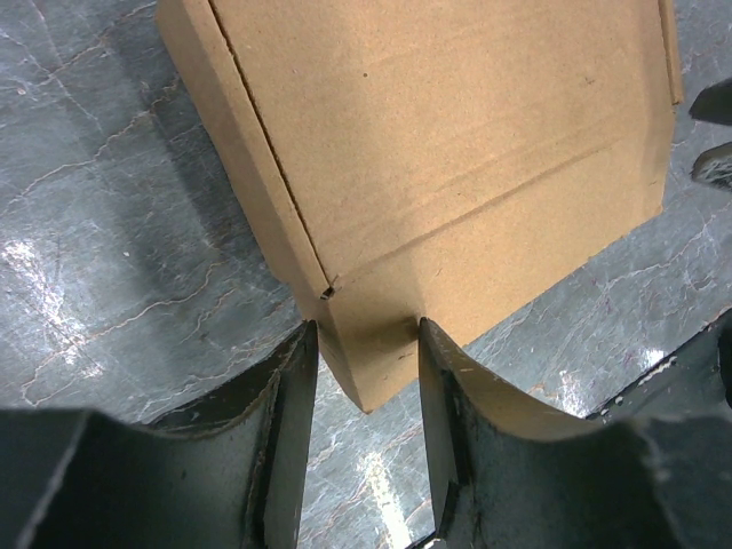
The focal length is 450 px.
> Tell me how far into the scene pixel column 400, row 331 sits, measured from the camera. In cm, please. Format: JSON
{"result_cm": 14.6}
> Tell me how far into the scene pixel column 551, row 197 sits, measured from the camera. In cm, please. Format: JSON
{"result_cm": 16.4}
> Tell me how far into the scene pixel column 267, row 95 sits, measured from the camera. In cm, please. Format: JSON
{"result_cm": 11.2}
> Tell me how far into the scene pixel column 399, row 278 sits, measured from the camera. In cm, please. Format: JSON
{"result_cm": 13.9}
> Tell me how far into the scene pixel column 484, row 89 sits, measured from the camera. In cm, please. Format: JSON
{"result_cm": 14.2}
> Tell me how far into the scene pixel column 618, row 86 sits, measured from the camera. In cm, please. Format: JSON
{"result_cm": 17.1}
